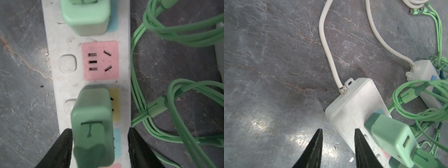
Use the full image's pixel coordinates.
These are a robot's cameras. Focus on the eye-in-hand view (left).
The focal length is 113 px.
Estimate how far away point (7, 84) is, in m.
0.144
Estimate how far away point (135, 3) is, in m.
0.125
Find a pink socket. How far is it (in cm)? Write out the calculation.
Location: (100, 60)
Edge pixels: (83, 62), (118, 59)
Apparent size = √((118 - 83)² + (62 - 59)²) = 35 px
True size ≈ 3.3 cm
Depth = focal length × true size / apparent size = 113 × 3.3 / 35 = 10.7 cm
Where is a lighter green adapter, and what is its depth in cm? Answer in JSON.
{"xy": [85, 10], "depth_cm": 5.6}
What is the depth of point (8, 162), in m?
0.166
